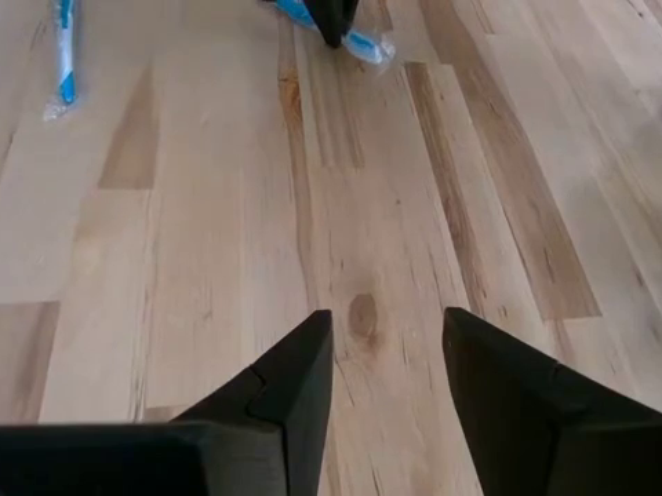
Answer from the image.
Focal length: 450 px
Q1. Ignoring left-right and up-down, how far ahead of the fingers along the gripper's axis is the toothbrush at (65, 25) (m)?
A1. 0.249

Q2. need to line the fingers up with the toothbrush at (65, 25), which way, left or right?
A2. left

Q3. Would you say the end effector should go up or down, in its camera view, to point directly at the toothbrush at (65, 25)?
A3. up

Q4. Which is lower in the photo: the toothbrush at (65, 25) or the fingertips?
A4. the fingertips

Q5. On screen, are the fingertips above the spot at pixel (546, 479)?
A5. yes

